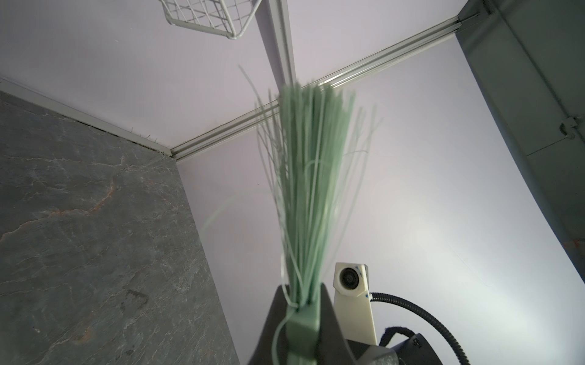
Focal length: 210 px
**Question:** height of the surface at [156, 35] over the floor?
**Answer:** Measured up from the floor, the surface at [156, 35] is at 185 millimetres.

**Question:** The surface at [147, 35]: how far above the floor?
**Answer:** Measured up from the floor, the surface at [147, 35] is at 174 millimetres.

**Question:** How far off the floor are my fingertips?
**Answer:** To bring its tips level with the floor, the hand must descend 282 millimetres.

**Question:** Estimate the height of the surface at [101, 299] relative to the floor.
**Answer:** The surface at [101, 299] is 0 millimetres above the floor.

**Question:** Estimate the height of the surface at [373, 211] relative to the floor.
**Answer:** Measured up from the floor, the surface at [373, 211] is at 478 millimetres.

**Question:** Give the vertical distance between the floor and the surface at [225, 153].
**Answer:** The surface at [225, 153] is 126 millimetres above the floor.

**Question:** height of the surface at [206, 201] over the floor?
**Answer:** Measured up from the floor, the surface at [206, 201] is at 25 millimetres.

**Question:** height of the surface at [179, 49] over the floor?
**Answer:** Measured up from the floor, the surface at [179, 49] is at 200 millimetres.

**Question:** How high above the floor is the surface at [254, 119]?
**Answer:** Relative to the floor, the height of the surface at [254, 119] is 253 millimetres.

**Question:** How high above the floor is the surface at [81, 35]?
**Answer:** Measured up from the floor, the surface at [81, 35] is at 107 millimetres.

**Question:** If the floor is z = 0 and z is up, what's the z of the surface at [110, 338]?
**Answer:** Measured up from the floor, the surface at [110, 338] is at 0 millimetres.

